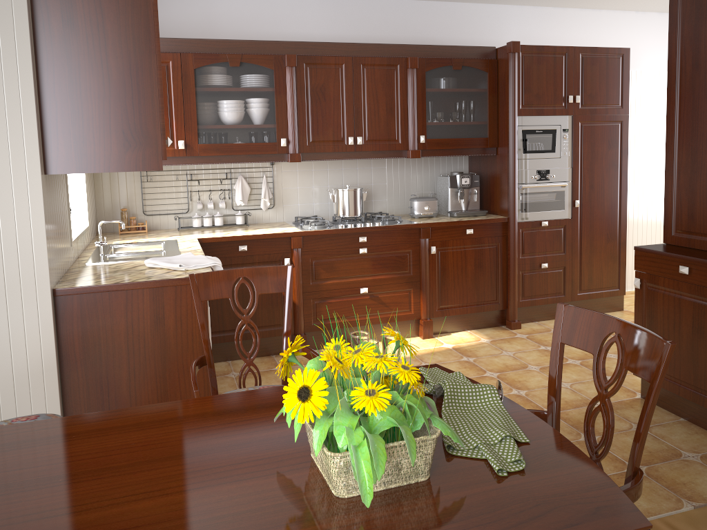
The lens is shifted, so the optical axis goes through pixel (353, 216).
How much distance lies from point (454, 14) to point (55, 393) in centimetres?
382

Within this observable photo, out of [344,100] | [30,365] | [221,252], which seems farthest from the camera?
[344,100]

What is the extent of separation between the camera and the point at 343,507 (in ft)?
3.14

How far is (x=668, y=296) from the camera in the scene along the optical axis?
288 centimetres

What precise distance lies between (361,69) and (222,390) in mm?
2218

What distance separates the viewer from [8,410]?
2.23 m

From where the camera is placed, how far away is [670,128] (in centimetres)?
302

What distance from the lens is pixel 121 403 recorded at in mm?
2494

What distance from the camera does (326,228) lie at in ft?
13.2

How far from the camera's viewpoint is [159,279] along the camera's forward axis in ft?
8.21

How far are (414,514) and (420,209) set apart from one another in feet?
11.7

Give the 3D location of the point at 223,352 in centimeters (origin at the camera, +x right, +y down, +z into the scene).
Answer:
(-83, 87, 388)

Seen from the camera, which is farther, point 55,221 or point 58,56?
point 55,221

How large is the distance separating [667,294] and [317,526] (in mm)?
2507

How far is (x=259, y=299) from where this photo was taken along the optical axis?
390cm

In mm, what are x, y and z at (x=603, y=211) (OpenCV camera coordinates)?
(1905, -36, 4645)

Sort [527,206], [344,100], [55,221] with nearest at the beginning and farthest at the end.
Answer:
[55,221], [344,100], [527,206]

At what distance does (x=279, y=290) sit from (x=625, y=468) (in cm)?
162

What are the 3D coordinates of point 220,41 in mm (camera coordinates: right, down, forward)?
(-831, -1091, 3816)

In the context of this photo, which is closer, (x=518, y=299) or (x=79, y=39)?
(x=79, y=39)

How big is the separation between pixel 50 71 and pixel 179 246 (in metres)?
1.32

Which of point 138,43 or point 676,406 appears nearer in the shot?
point 138,43

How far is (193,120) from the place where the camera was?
3.79 metres
